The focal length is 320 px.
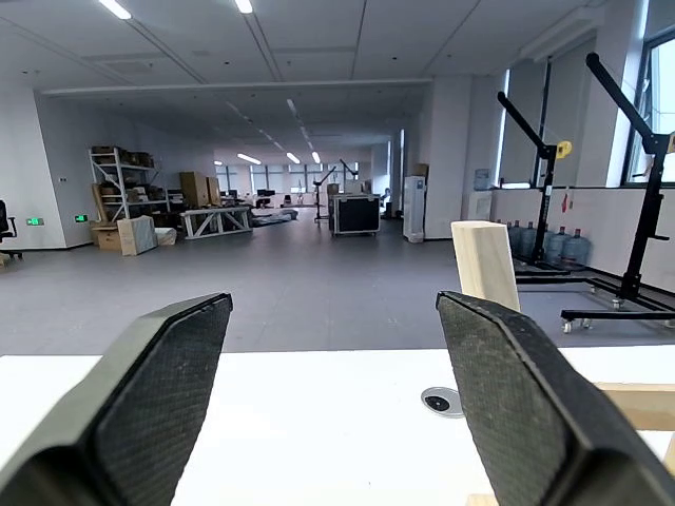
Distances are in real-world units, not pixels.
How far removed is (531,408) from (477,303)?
0.098ft

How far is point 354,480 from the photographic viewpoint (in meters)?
0.302

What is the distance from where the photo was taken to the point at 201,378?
0.081m

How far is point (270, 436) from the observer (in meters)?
0.357

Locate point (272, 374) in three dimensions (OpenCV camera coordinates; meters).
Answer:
(-0.095, 0.145, 0.470)

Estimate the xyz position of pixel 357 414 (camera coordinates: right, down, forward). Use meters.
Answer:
(0.023, 0.167, 0.385)

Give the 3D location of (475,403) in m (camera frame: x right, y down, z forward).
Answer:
(0.033, 0.031, 0.078)

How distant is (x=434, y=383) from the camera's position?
1.433 feet

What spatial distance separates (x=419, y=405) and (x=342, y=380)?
0.362ft

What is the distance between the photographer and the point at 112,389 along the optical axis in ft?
0.176

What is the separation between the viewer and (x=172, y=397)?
6.8 cm

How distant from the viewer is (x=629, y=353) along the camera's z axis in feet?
1.602

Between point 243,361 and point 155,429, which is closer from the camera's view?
point 155,429

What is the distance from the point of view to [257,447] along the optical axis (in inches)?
13.49

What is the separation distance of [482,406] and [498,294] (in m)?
0.109

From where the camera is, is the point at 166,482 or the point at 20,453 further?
the point at 166,482

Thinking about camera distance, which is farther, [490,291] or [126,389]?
[490,291]

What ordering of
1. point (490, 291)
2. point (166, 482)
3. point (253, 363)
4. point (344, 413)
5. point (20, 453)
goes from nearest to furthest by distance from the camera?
1. point (20, 453)
2. point (166, 482)
3. point (490, 291)
4. point (344, 413)
5. point (253, 363)

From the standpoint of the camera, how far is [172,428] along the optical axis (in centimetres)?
6.8

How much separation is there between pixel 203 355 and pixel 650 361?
0.634m

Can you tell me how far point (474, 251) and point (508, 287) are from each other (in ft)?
0.084

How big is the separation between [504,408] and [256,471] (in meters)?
0.320

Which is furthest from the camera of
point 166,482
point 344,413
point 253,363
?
point 253,363
